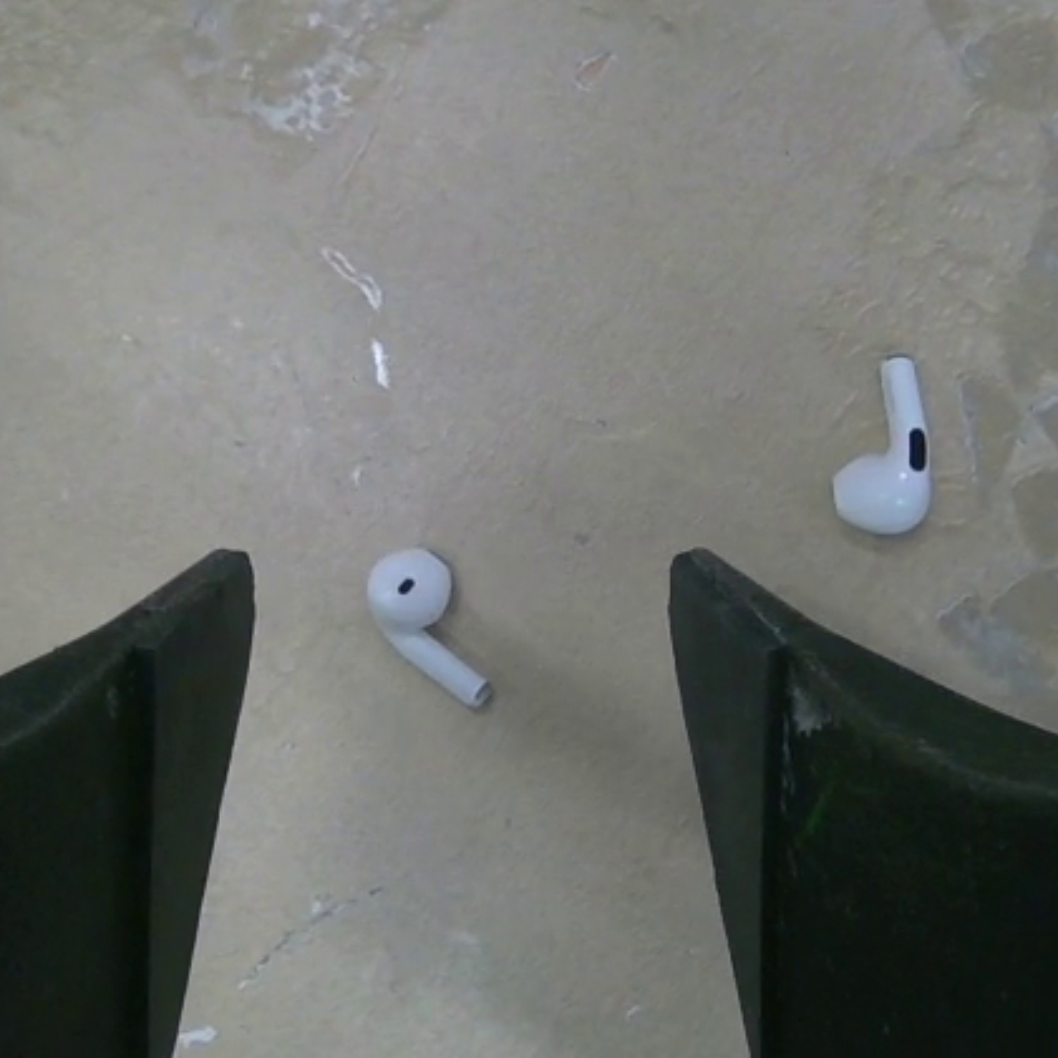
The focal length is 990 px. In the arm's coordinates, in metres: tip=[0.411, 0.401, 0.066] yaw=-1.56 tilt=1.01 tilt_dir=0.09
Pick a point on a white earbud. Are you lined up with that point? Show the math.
White earbud: at (409, 585)
Where the gripper would land if it went straight down: (493, 574)
Error right in the image ~ -0.015 m
Error up in the image ~ -0.002 m
Image right, in the arm's axes = (cos(yaw), sin(yaw)) = (cos(-1.56), sin(-1.56)) = (0.011, -1.000)
Image up, in the arm's axes = (-sin(yaw), cos(yaw)) = (1.000, 0.011)
Move = error right * image right + error up * image up = -0.015 * (0.011, -1.000) + (-0.002) * (1.000, 0.011) = (-0.002, 0.015) m
Goal = tip + move = (0.411, 0.401) + (-0.002, 0.015) = (0.409, 0.416) m
Distance to move = sqrt((-0.002)**2 + 0.015**2) = 0.015 m
Lined up (within 0.02 m)? 0.015 < 0.02, so yes
